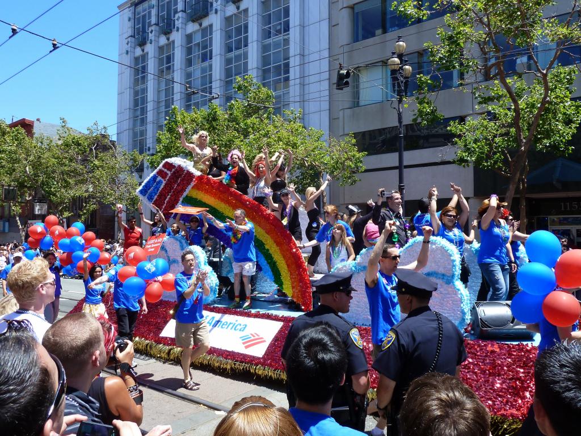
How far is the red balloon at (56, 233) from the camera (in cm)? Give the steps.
Endpoints: (49, 233), (65, 233)
Physical size ≈ 31.3 cm
Size in pixels = 65 − 49 = 16 px
Focal length ≈ 450 px
Depth = focal length × physical size ÷ size in pixels = 450 × 31.3 ÷ 16 = 880.3 cm
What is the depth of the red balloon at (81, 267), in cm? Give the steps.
Endpoints: (76, 264), (93, 264)
Physical size ≈ 28.6 cm
Size in pixels = 93 − 76 = 17 px
Depth = focal length × physical size ÷ size in pixels = 450 × 28.6 ÷ 17 = 757.1 cm
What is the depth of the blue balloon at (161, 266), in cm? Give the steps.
Endpoints: (157, 257), (162, 275)
Physical size ≈ 27.3 cm
Size in pixels = √((162 − 157)² + (275 − 257)²) = 19 px
Depth = focal length × physical size ÷ size in pixels = 450 × 27.3 ÷ 19 = 646.6 cm
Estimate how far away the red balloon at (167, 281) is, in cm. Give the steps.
Endpoints: (168, 272), (168, 292)
Physical size ≈ 28.0 cm
Size in pixels = 292 − 272 = 20 px
Depth = focal length × physical size ÷ size in pixels = 450 × 28.0 ÷ 20 = 630.0 cm
